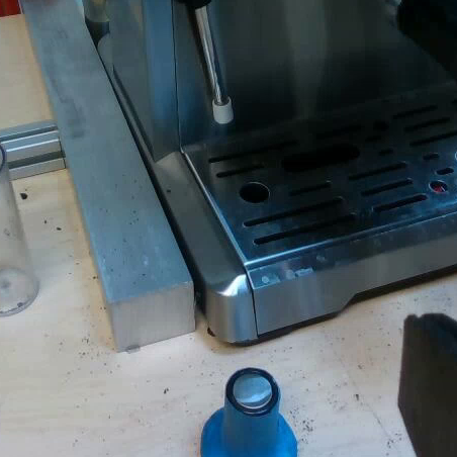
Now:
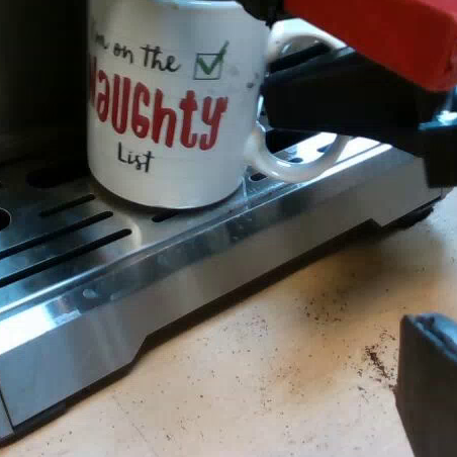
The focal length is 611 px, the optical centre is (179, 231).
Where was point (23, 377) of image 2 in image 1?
[269, 305]
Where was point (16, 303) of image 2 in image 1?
[271, 256]
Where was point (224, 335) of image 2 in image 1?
[414, 304]
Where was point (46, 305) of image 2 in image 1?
[290, 261]
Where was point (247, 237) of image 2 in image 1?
[449, 233]
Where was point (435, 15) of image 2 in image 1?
out of view
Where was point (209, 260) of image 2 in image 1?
[414, 247]
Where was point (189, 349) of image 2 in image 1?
[384, 309]
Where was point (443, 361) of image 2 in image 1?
on the gripper
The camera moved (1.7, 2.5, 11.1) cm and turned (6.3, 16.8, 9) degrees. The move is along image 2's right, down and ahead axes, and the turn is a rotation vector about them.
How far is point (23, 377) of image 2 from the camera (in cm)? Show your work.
Match in image 1: (269, 305)
Lens distortion: small
Corrected for the turn = (269, 305) rotated by (-6.3, -16.8, -9) degrees = (105, 373)
Disparity in x = 105 - 23 = 82 px
Pixels from centre = 105 - 179 = -74 px
Depth = (focal length × move right - pixels from centre × move ahead) / disparity = (611 × 1.7 - (-74) × 11.1) / 82 = (1038.7 - (-821.4)) / 82 = 1860.1 / 82 = 22.7 cm
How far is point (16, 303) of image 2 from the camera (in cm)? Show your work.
Match in image 1: (271, 256)
Lens distortion: small
Corrected for the turn = (271, 256) rotated by (-6.3, -16.8, -9) degrees = (99, 323)
Disparity in x = 99 - 16 = 83 px
Pixels from centre = 99 - 179 = -80 px
Depth = (focal length × move right - pixels from centre × move ahead) / disparity = (611 × 1.7 - (-80) × 11.1) / 83 = (1038.7 - (-888)) / 83 = 1926.7 / 83 = 23.2 cm
